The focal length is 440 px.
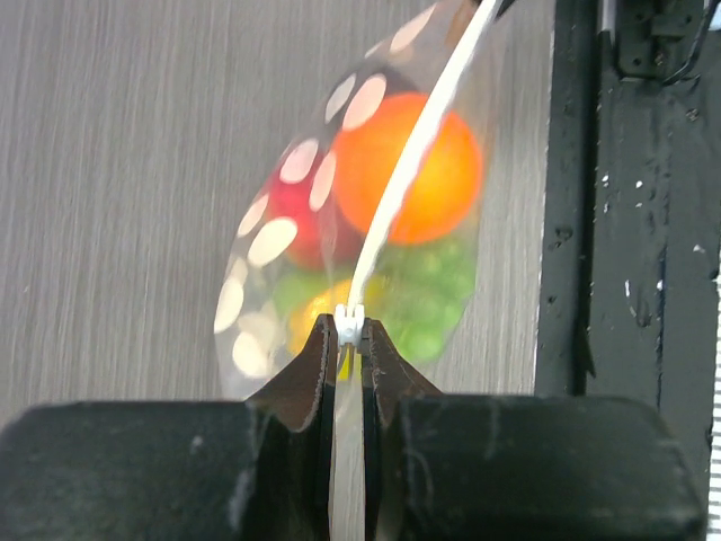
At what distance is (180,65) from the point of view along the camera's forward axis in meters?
0.385

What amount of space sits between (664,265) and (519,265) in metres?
0.120

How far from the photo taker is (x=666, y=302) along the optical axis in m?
0.363

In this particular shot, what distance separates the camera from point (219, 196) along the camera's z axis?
37.7 centimetres

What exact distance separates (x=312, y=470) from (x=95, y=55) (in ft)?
1.511

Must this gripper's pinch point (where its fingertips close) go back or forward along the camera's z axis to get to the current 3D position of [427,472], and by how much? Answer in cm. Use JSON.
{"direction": "back", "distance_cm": 11.5}

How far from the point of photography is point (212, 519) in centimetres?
2.9

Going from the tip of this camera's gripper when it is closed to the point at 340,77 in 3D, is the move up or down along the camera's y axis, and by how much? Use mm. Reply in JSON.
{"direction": "up", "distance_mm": 186}

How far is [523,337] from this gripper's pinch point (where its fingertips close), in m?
0.259

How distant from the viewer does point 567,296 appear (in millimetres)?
381

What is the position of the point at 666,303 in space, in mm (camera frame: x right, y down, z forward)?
(252, 25, 362)

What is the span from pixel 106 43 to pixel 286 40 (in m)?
0.161

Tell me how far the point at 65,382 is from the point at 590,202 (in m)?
0.472

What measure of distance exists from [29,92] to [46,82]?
0.017 meters

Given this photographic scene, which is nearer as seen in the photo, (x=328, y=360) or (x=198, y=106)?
(x=328, y=360)

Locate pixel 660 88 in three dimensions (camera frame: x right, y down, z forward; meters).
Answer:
(0.256, -0.158, 0.374)

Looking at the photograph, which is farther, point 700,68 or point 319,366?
point 700,68

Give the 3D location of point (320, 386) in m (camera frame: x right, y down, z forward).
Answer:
(-0.008, 0.023, 0.089)

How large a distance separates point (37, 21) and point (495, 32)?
0.404 meters

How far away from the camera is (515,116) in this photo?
378mm

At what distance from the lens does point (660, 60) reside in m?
0.369

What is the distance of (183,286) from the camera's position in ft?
1.222

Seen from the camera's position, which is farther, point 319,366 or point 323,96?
point 323,96

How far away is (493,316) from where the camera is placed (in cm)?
36.7

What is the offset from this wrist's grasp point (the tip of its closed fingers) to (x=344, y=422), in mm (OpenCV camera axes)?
(-11, 104, 213)
